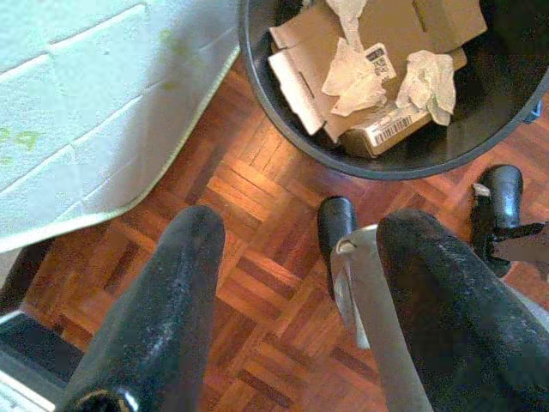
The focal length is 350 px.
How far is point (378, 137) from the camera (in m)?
0.43
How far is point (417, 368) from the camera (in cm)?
8.1
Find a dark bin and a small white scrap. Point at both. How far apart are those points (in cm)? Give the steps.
Dark bin: pixel (502, 83), depth ~ 35.7 cm
Small white scrap: pixel (427, 87), depth ~ 42.4 cm
Offset across the image ~ 5.2 cm
Depth offset = 42.4 - 35.7 = 6.7 cm
Total distance = sqrt(offset across the image**2 + depth offset**2) = sqrt(5.2**2 + 6.7**2) = 8.5 cm
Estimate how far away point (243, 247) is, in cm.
65.5
